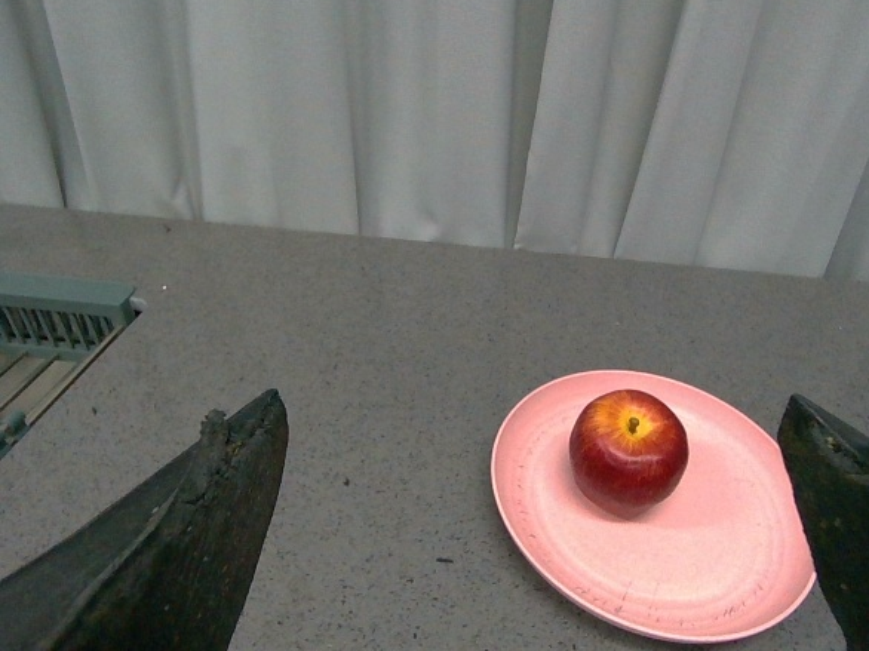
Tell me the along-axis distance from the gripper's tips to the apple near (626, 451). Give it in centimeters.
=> 20.6 centimeters.
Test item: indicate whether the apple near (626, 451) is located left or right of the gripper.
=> The answer is right.
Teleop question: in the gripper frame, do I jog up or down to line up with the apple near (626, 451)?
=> It's down in the gripper's frame.
